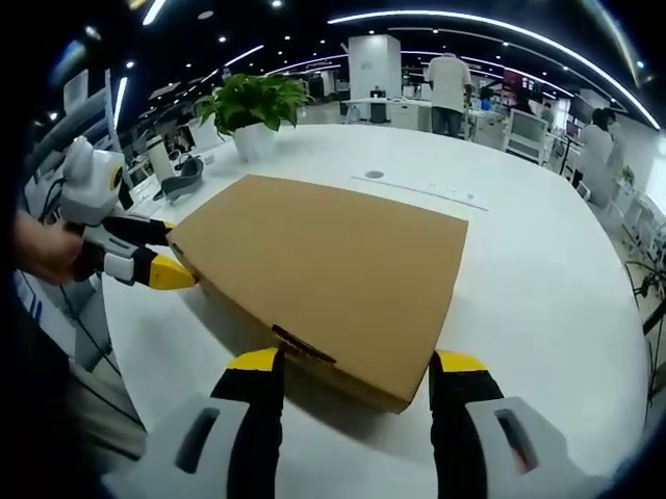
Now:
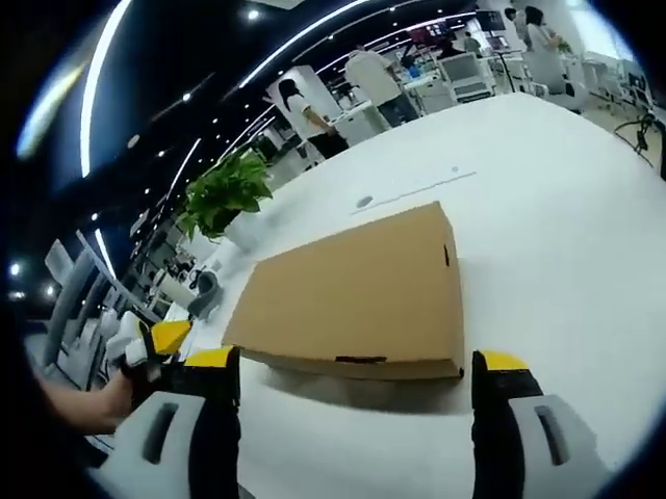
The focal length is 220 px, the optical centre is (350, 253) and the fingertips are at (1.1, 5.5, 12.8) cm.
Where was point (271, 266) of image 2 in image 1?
[258, 184]
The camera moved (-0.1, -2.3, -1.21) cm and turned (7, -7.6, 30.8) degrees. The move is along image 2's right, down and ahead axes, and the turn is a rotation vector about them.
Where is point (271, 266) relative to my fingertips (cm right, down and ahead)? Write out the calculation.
Match in image 1: (258, 184)
Lens distortion: too large to triangulate
Depth ≈ 30.8 cm
Right of the camera ≈ -11.6 cm
Down from the camera ≈ 1.9 cm
Offset = (right, down, depth) − fingertips = (-11.6, 1.9, 30.8) − (1.1, 5.5, 12.8) = (-12.7, -3.6, 18.0) cm
Would the fingertips close on that exact spot? no
